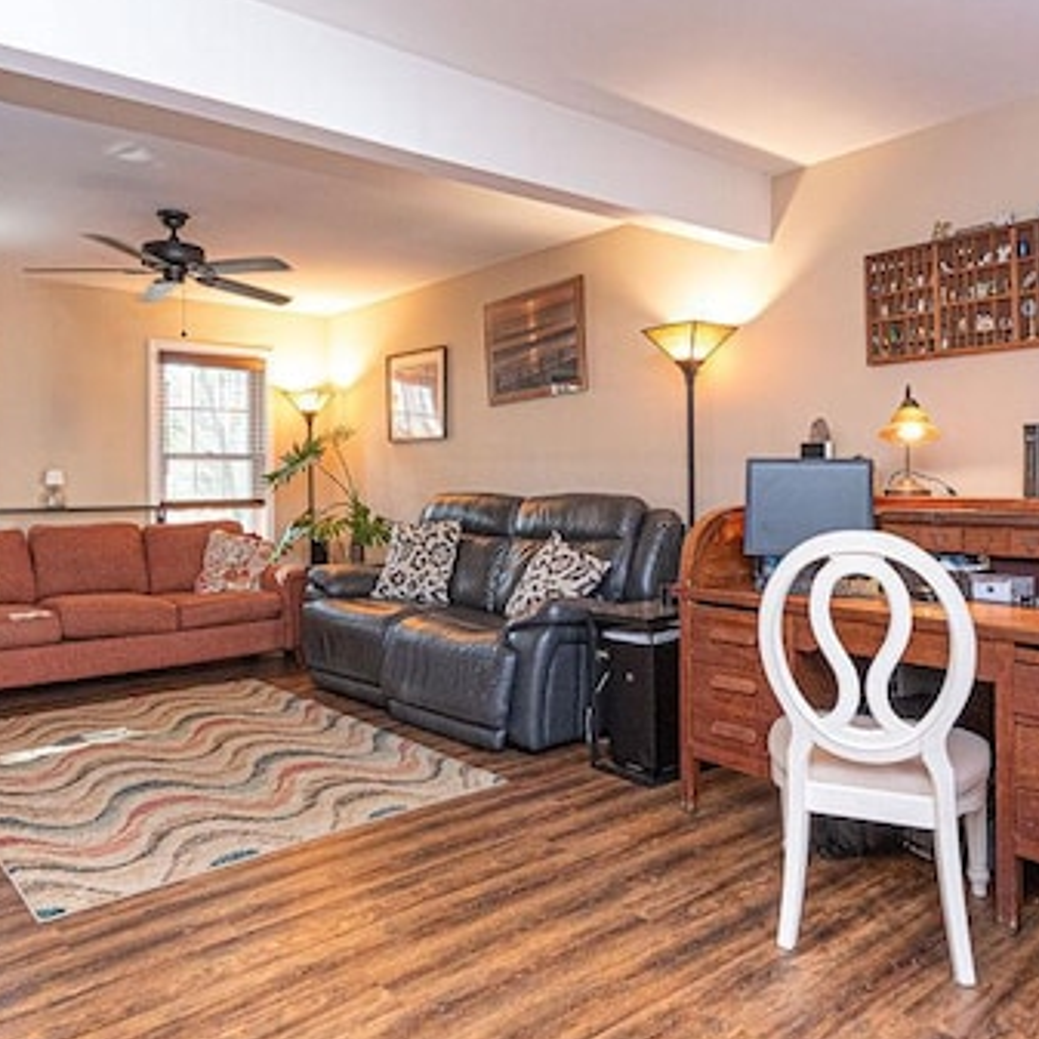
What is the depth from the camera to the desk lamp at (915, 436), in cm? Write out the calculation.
Opposite edges: (910, 385), (918, 495)
Actual size across the view ≈ 39.9 cm
Size in pixels = sqrt((918 - 910)^2 + (495 - 385)^2) = 110 px
Focal length ≈ 970 px
Depth = focal length * actual size / size in pixels = 970 * 39.9 / 110 = 351.8 cm
